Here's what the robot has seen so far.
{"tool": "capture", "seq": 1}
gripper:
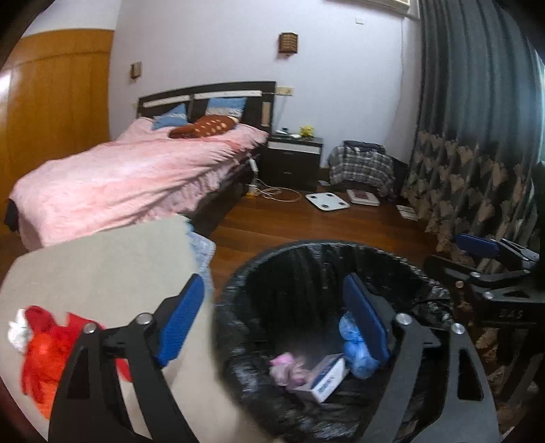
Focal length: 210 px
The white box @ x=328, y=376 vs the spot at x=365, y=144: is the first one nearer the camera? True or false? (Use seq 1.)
True
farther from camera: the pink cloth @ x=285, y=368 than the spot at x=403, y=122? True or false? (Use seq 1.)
False
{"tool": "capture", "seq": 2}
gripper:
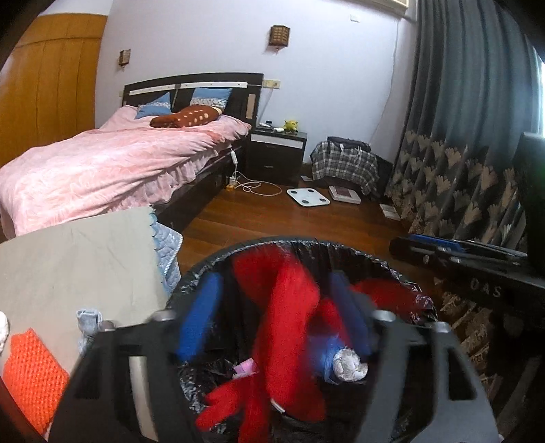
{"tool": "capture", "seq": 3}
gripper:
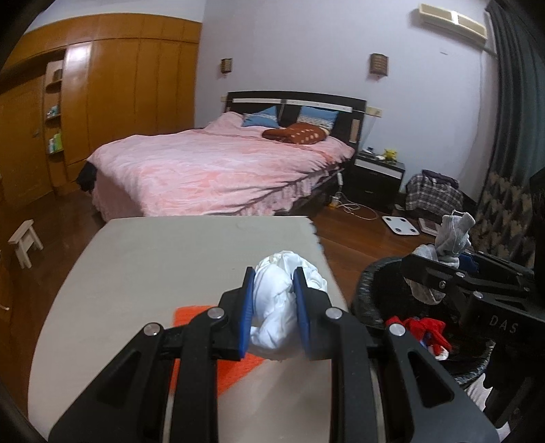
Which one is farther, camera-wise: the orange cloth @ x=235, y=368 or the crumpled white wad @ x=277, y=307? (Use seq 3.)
The orange cloth
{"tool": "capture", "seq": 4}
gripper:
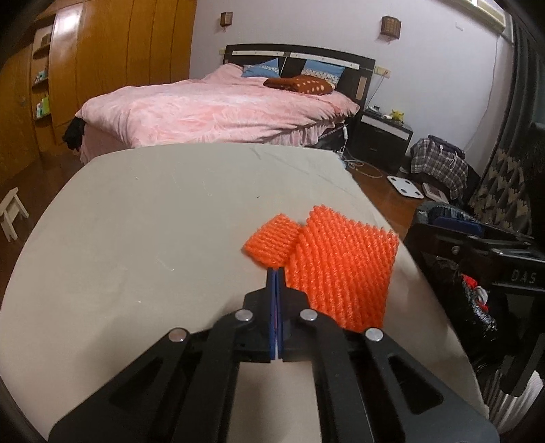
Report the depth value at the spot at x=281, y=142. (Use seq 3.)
163.0 cm
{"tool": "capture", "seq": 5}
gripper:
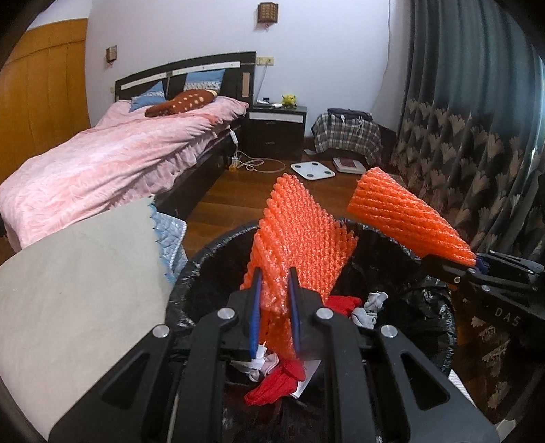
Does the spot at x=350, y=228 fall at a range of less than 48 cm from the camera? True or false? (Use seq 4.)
True
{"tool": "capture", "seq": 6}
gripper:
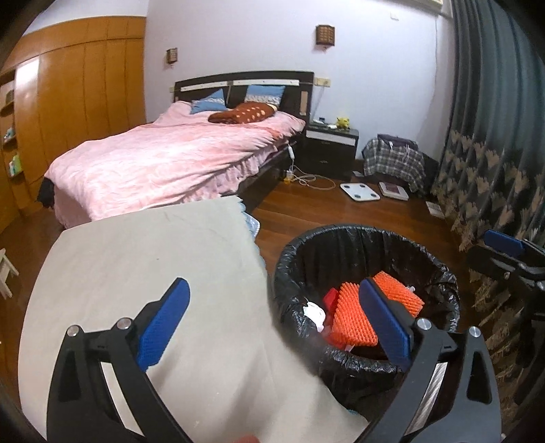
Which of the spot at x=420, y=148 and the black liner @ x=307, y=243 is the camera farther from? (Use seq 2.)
The spot at x=420, y=148
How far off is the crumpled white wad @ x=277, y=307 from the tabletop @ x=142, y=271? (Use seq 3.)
35.4 cm
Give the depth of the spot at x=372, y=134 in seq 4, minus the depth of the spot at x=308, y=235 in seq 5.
145.9 cm
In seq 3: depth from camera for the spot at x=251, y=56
226.0 cm
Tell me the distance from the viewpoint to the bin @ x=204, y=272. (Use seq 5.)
23.8 cm
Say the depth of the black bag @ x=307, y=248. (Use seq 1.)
36.2 cm
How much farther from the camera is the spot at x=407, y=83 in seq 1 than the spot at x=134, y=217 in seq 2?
110.6 cm
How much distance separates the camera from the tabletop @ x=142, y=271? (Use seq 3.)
34.3 cm
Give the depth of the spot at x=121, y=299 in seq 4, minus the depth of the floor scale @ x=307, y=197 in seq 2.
-158.9 cm
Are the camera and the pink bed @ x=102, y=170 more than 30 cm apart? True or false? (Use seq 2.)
True
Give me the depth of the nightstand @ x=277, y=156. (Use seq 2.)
178.1 cm
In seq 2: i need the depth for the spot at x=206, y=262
26.7 cm
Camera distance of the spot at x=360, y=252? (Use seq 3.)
128.3 cm
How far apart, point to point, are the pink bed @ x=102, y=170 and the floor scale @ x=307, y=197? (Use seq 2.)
148.3 cm
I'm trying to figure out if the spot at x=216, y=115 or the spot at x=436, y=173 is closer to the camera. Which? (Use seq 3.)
The spot at x=436, y=173
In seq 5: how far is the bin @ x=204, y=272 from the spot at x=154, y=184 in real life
76.9 cm
